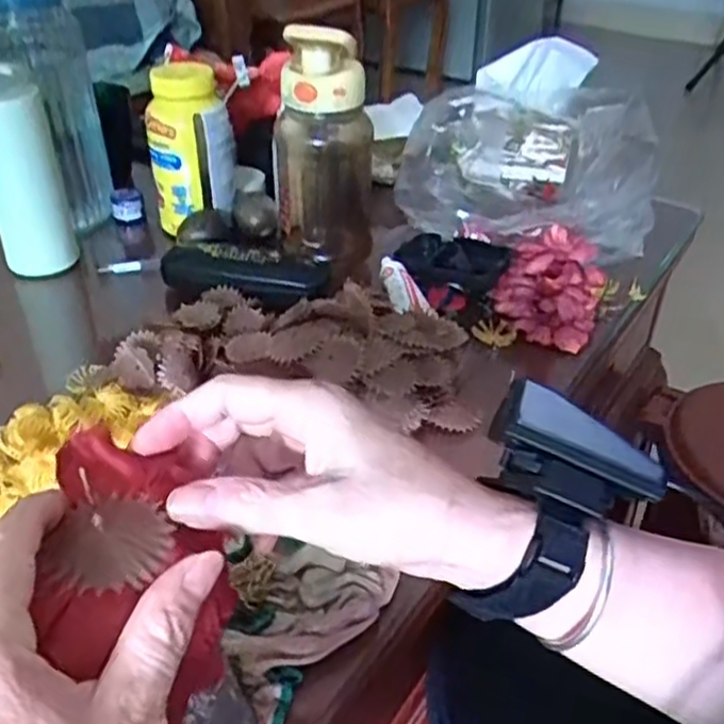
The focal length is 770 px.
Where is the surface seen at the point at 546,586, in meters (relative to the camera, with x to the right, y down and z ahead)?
(0.073, 0.089, 0.303)

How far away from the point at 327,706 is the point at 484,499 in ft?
0.611

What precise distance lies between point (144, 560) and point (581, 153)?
551 mm

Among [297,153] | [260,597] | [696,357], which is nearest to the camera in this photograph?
[260,597]

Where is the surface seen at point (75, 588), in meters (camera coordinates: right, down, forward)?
(-0.098, 0.077, 0.260)

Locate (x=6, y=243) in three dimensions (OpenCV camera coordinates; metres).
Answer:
(-0.339, -0.113, 0.731)

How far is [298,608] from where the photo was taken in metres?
0.426

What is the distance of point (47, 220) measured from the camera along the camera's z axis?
2.399 ft

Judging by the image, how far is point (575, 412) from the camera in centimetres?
31.0

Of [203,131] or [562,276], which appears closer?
[562,276]

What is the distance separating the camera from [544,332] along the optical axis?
2.158 ft

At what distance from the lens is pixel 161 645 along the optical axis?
244 mm

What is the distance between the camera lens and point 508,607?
313 mm

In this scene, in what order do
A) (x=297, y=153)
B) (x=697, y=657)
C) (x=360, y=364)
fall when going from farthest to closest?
(x=297, y=153)
(x=360, y=364)
(x=697, y=657)

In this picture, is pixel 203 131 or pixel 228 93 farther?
pixel 228 93

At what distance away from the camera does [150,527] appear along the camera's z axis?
0.286m

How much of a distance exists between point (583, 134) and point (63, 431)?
1.599 feet

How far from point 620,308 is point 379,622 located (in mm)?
414

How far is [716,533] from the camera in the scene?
80.8 centimetres

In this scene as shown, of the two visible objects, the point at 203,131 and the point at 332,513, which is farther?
the point at 203,131

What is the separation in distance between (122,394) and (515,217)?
38.3cm

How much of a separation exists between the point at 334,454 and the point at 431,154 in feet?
1.676

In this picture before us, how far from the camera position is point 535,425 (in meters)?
0.306
